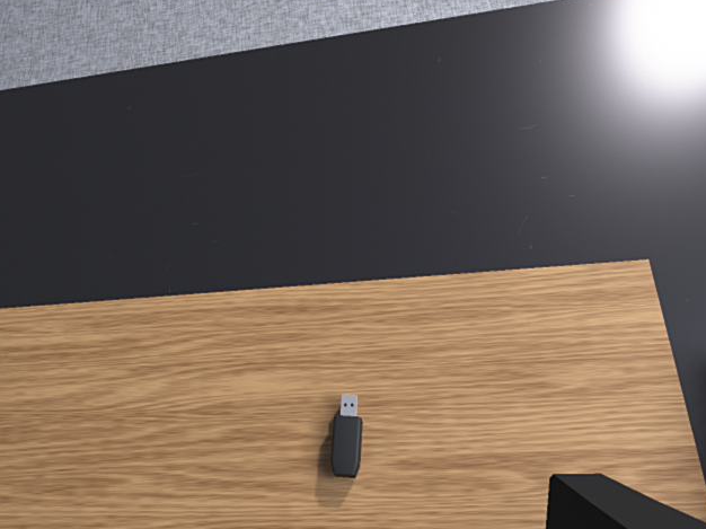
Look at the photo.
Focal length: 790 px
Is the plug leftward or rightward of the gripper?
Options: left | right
right
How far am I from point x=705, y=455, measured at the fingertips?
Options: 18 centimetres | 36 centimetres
36 centimetres
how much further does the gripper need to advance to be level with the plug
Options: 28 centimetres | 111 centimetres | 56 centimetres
28 centimetres
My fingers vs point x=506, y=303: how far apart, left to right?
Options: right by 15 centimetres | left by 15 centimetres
right by 15 centimetres
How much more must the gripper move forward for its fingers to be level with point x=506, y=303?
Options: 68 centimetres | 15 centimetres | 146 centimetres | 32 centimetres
32 centimetres
